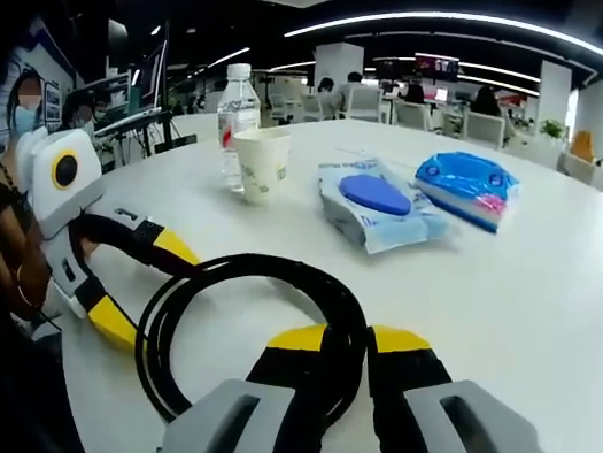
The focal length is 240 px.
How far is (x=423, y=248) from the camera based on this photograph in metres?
0.214

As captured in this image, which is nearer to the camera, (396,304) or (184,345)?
(184,345)

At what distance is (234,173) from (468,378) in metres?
0.339

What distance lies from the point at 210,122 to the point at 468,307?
2380 millimetres

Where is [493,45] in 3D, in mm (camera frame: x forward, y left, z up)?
(2599, -3465, 3549)

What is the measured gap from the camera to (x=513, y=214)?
25.6 centimetres

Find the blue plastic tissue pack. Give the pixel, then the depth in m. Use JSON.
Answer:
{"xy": [468, 186], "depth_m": 0.243}

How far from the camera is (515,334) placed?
11.2 cm

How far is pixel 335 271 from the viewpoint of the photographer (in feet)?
0.648

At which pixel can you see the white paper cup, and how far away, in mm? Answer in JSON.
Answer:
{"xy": [262, 166], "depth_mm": 268}

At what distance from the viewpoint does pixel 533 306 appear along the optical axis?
12.6cm

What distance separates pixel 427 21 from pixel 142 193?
4.896m

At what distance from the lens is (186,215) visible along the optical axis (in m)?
0.298

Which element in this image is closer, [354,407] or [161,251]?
[354,407]

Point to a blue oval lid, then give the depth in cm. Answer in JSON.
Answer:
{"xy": [378, 205], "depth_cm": 24.3}

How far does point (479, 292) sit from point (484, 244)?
0.082m

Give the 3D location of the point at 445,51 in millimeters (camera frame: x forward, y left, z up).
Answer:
(3293, -2656, 3520)

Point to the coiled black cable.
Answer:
[256, 317]

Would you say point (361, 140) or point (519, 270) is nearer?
point (519, 270)

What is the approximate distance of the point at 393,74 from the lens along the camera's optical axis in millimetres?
2868

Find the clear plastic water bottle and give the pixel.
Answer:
[238, 128]

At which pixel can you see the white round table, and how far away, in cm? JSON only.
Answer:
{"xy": [553, 283], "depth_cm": 13.7}

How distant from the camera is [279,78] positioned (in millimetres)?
4718
